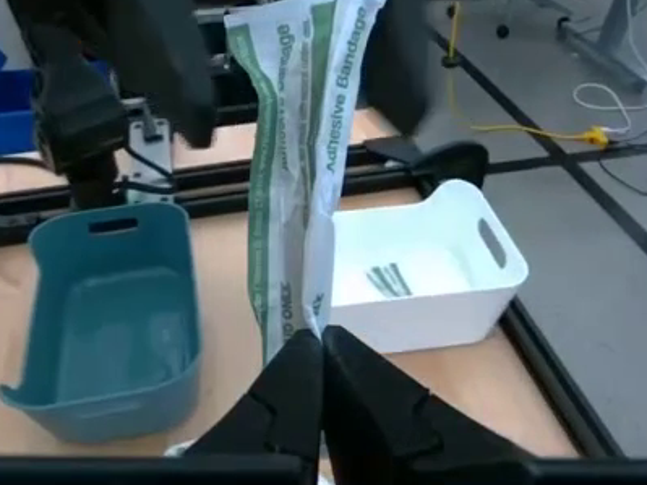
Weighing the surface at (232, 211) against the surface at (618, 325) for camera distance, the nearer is the surface at (232, 211).
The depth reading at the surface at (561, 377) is 43.2 centimetres.
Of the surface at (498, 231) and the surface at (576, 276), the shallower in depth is the surface at (498, 231).
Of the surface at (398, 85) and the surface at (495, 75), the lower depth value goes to the surface at (398, 85).
